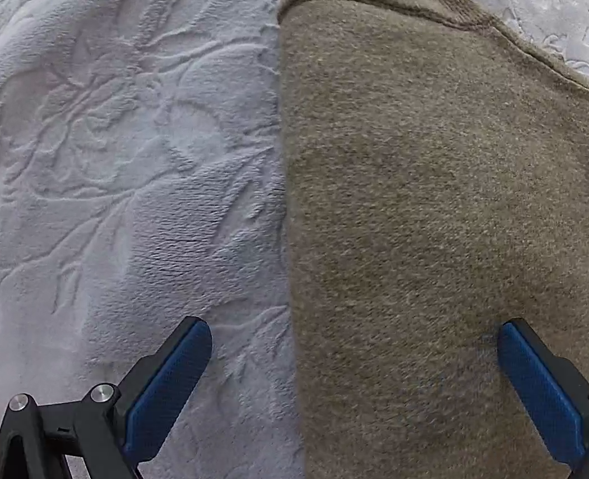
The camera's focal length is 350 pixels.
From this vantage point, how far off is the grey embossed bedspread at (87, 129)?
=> 131 millimetres.
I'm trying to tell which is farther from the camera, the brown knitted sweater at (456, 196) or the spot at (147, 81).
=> The spot at (147, 81).
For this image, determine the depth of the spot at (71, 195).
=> 129 millimetres.
